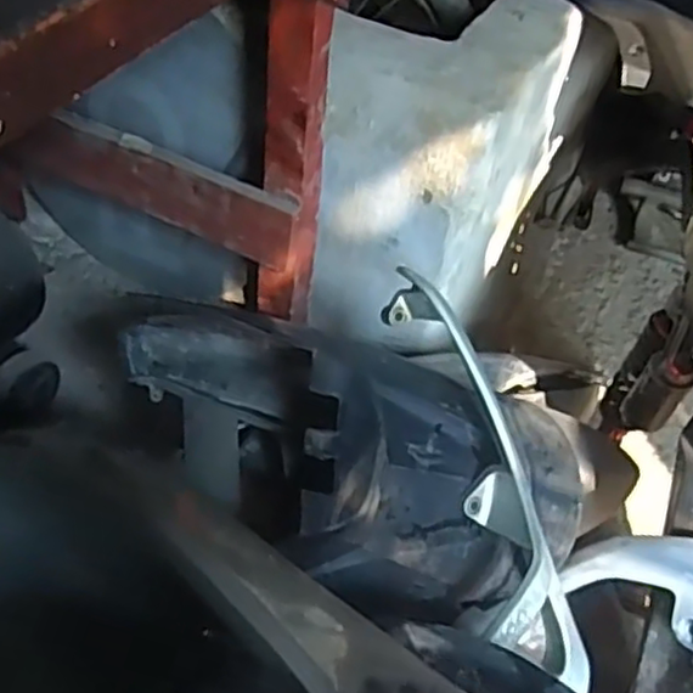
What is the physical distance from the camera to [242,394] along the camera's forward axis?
2.686 feet

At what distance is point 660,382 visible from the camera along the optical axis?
2.821 ft

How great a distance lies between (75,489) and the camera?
611 mm

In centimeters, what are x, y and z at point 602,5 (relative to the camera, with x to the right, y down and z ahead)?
(28.7, -38.3, 92.3)

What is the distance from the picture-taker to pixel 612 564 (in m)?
0.790

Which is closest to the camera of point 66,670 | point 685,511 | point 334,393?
point 66,670

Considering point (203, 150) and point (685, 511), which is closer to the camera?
point (685, 511)

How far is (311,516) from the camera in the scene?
0.657 m

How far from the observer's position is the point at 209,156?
3.332 ft

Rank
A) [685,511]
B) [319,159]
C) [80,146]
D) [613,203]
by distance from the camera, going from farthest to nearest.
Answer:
[613,203], [80,146], [319,159], [685,511]

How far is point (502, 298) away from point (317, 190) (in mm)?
440

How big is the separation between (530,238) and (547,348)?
0.639 feet

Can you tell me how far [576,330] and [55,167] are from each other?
0.776m

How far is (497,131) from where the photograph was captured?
2.687ft

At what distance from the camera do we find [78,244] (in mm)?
1227

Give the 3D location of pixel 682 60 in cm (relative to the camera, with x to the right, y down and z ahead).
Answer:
(35.6, -30.3, 87.0)

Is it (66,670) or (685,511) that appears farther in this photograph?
(685,511)

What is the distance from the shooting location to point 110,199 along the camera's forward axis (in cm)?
107.1

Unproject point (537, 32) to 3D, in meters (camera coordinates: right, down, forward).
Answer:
(0.206, -0.338, 0.885)

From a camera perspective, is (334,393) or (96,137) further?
(96,137)

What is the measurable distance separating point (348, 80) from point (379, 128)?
0.058m

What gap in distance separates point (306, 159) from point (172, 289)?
0.399 m

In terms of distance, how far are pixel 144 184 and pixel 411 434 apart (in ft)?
1.484
